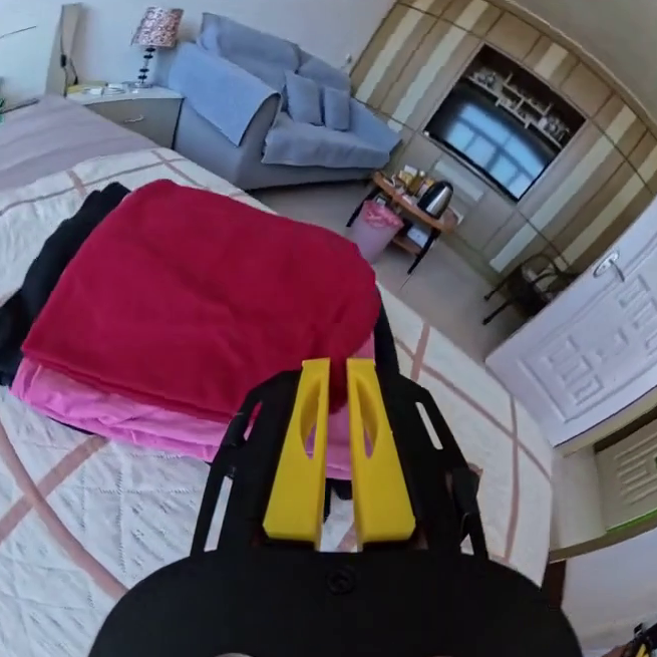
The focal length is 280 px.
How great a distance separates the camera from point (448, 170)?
104.77 inches

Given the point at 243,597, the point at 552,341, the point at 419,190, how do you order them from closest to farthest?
the point at 243,597
the point at 552,341
the point at 419,190

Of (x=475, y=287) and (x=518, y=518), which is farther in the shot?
(x=475, y=287)

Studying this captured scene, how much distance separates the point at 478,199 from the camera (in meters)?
2.66

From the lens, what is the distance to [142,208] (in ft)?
0.82

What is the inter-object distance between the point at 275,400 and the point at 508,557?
0.33 meters

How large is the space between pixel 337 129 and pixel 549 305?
7.253 ft

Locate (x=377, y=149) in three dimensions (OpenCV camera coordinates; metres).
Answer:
(0.452, -1.682, 2.356)

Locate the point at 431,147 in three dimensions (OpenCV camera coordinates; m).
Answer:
(1.101, -1.987, 2.629)

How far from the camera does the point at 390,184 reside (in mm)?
1742

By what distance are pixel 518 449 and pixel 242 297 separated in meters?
0.40

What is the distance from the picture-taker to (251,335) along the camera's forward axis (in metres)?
0.22

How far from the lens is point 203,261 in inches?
9.48

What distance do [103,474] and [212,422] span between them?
0.286 feet

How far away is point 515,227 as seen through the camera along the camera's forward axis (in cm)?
258.7

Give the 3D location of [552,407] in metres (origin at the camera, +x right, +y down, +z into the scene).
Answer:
(1.570, 0.501, 1.542)

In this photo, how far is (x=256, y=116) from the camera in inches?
42.61

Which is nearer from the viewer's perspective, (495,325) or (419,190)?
(419,190)

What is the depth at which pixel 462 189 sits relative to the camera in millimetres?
2684

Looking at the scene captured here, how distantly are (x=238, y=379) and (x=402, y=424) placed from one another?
13.8cm

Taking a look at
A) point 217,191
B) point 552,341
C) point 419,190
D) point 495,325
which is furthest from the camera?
point 495,325

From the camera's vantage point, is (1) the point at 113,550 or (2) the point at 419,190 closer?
(1) the point at 113,550

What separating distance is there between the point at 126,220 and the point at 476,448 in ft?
1.51
